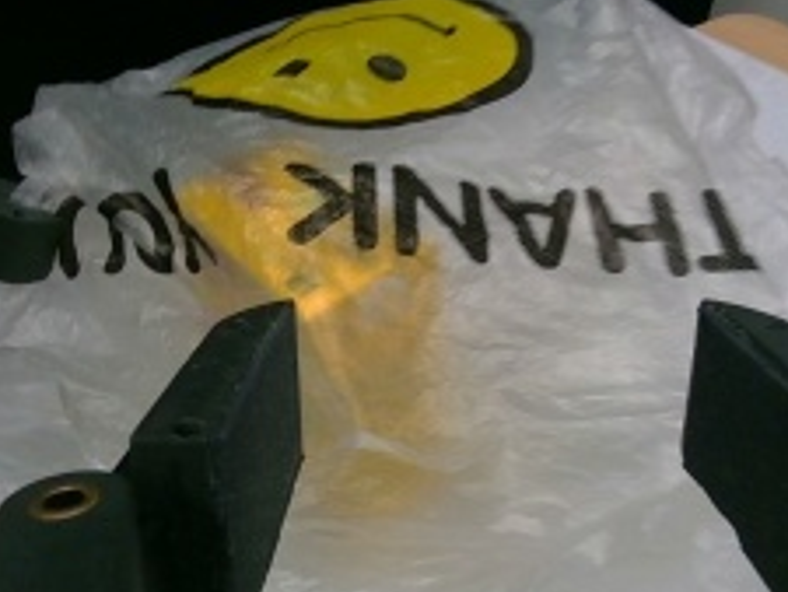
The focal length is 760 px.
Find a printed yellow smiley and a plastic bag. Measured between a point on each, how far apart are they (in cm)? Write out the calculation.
Printed yellow smiley: at (418, 54), depth ≈ 24.3 cm
Plastic bag: at (548, 572), depth ≈ 23.1 cm
Gap across the image ≈ 16.6 cm
Depth gap = 24.3 − 23.1 = 1.2 cm
Straight-line distance = √(gap across the image² + depth gap²) = √(16.6² + 1.2²) = 16.6 cm
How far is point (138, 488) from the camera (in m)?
0.070
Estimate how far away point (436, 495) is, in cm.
23.9
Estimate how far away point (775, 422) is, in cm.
8.2
